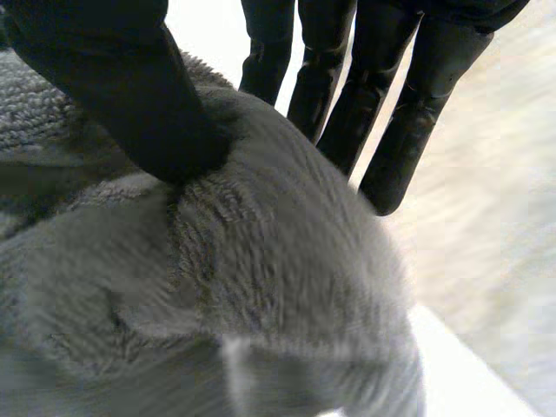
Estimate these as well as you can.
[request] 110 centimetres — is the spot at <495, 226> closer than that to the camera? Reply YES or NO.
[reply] YES
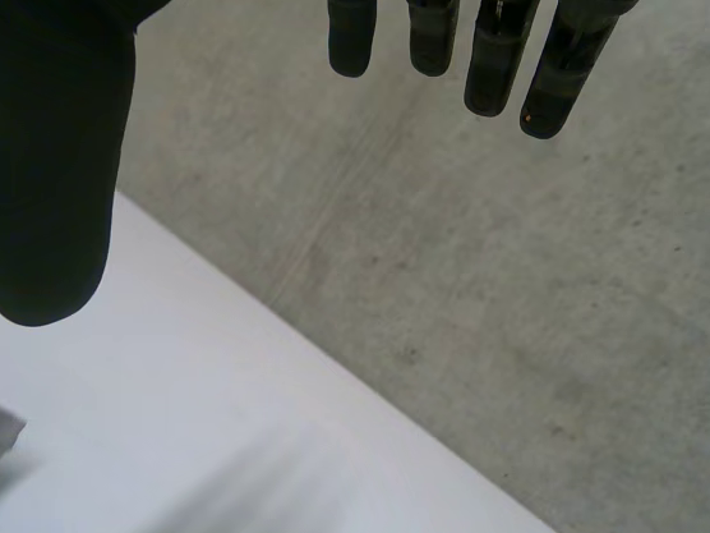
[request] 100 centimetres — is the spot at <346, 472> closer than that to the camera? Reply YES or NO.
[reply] YES
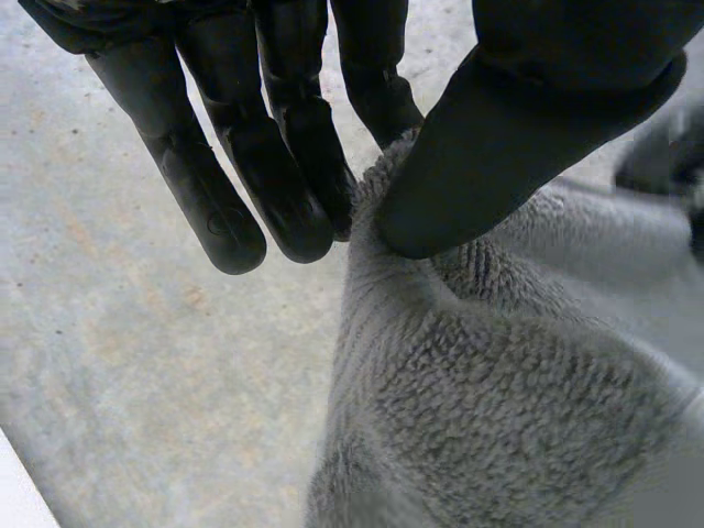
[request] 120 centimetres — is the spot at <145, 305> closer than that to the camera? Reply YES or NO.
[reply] YES
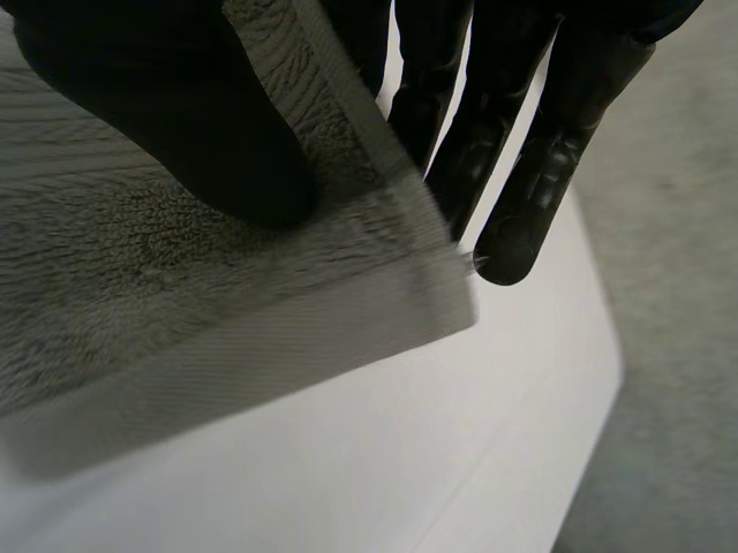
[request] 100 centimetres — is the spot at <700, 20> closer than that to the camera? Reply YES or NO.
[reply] YES
